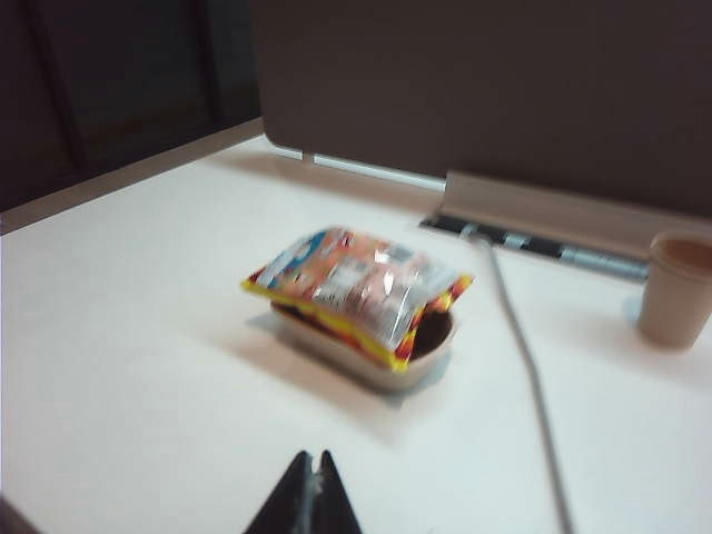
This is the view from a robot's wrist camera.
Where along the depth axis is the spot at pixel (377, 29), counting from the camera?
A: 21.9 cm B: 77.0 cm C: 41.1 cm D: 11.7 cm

B

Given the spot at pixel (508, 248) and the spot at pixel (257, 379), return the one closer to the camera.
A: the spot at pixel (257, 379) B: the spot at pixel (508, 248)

A

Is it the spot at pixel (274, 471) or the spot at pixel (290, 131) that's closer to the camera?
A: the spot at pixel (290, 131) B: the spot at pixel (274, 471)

B

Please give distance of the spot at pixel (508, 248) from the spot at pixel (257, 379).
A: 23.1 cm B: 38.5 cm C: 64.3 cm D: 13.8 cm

B

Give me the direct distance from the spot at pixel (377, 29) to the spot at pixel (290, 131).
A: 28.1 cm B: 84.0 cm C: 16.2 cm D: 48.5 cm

A

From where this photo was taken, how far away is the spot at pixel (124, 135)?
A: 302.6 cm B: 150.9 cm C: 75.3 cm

A

